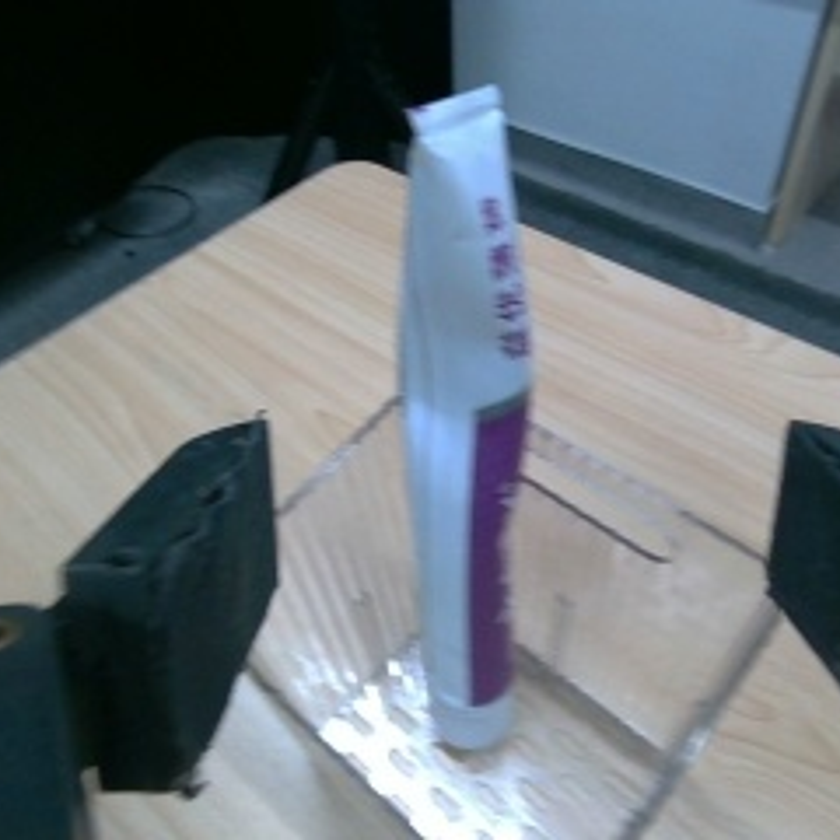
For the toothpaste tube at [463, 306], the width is 1.3 inches.
